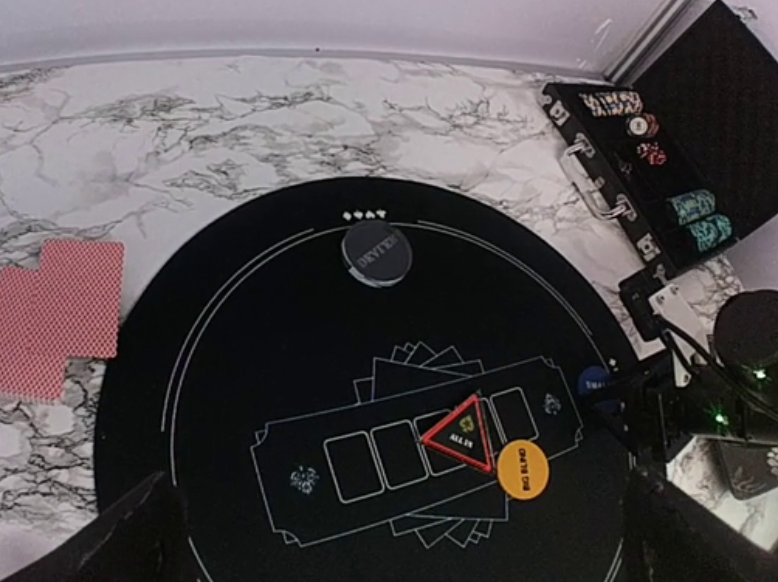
Counting only the direction the gripper points, the red-edged black triangle is ahead of the jaw tips by 0.215 meters.
Measured sideways from the fingers, the position of the red-edged black triangle is 0.047 meters to the right.
